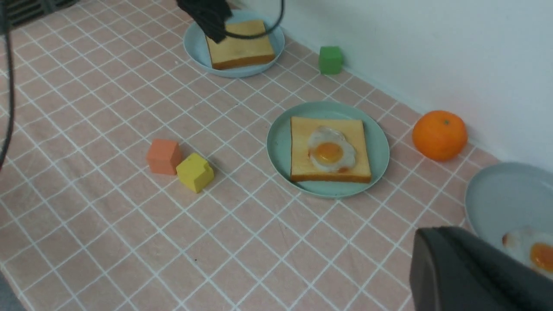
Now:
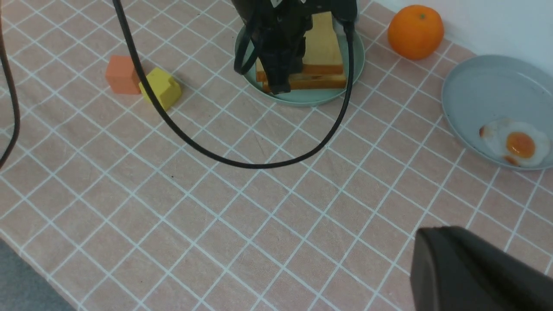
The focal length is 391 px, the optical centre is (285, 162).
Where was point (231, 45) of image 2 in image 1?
[264, 134]
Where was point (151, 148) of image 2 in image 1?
[179, 229]
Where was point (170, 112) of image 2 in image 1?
[201, 194]
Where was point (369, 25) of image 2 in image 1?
[394, 124]
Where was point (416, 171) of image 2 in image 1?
hidden
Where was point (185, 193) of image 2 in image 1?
[205, 278]
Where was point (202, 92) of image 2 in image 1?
[233, 177]
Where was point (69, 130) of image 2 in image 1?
[105, 205]
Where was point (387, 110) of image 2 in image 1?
[410, 209]
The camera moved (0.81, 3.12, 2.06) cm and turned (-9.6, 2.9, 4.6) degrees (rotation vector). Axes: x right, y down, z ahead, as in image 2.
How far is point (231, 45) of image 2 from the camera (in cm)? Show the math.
In image 1: (264, 134)
Lens distortion: small
With the camera's turn undone = (264, 134) rotated by (9.6, -2.9, -4.6) degrees = (238, 69)
Shift in y = 69 - 45 = 24 px
Pixels from centre = 69 - 162 = -93 px
Depth = (focal length × move down - pixels from centre × move ahead) / shift = (391 × 3.12 - (-93) × 2.06) / 24 = (1219.92 - (-191.58)) / 24 = 1411.5 / 24 = 58.8 cm
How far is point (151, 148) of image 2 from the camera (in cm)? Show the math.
In image 1: (179, 229)
Lens distortion: small
With the camera's turn undone = (179, 229) rotated by (9.6, -2.9, -4.6) degrees = (162, 172)
Shift in y = 172 - 148 = 24 px
Pixels from centre = 172 - 162 = 10 px
Depth = (focal length × move down - pixels from centre × move ahead) / shift = (391 × 3.12 - 10 × 2.06) / 24 = (1219.92 - 20.6) / 24 = 1199.32 / 24 = 50.0 cm
